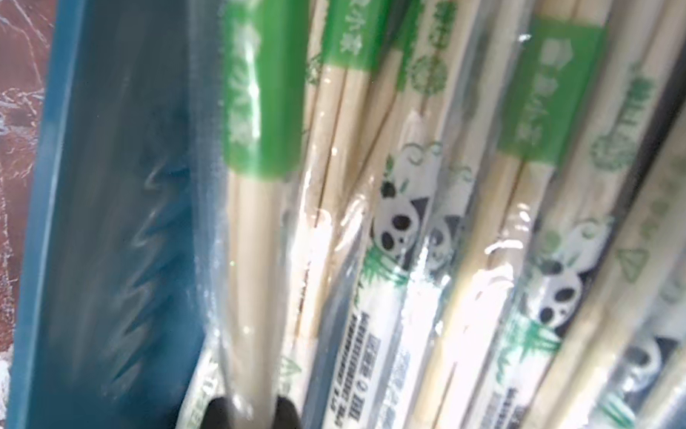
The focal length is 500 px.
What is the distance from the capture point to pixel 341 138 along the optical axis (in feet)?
0.373

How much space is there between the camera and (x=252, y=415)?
8.8cm

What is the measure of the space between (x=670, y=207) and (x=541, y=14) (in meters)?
0.043

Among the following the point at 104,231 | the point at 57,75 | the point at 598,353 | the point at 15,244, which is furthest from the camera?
the point at 15,244

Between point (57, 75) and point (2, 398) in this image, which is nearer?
point (57, 75)

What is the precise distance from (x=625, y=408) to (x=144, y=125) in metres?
0.117

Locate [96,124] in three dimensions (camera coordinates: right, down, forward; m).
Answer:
(-0.044, -0.014, 0.081)

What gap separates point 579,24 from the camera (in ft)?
0.329

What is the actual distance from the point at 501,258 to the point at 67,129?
9.5 centimetres

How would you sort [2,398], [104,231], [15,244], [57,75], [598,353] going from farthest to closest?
[2,398]
[15,244]
[598,353]
[104,231]
[57,75]

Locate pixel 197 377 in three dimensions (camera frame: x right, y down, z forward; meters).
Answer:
(-0.048, 0.048, 0.163)

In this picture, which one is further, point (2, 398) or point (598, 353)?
point (2, 398)

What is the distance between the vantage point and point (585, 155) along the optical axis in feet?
0.362

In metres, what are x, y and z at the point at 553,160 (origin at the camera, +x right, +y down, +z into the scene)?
(0.042, -0.011, 0.111)

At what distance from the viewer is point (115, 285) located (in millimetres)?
116

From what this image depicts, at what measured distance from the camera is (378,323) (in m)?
0.131

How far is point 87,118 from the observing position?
77mm

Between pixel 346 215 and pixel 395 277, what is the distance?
0.68 inches

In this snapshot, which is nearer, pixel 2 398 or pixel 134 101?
pixel 134 101

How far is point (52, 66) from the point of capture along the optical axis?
70mm

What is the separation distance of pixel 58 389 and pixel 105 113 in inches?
2.51

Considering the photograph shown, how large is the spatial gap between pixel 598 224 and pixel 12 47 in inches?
6.78

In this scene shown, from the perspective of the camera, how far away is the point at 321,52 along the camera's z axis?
0.354 ft
